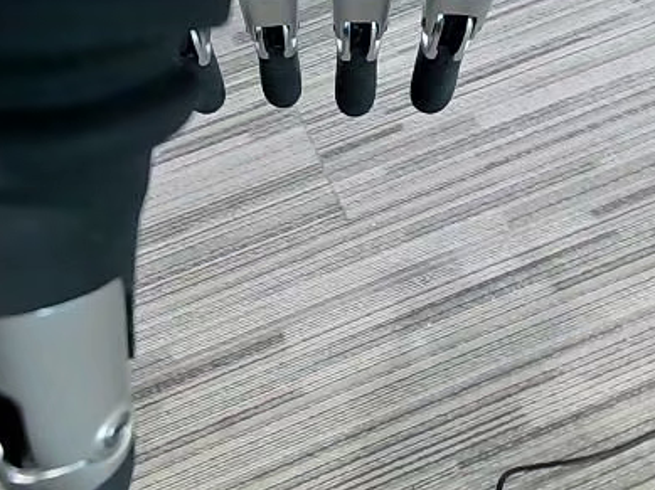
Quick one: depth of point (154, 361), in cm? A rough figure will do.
around 63 centimetres
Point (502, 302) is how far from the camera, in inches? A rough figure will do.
around 24 inches
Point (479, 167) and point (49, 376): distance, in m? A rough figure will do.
around 0.69 metres
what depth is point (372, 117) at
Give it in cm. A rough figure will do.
around 75 centimetres
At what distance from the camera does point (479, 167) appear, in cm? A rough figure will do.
around 70 centimetres
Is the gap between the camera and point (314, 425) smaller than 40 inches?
yes
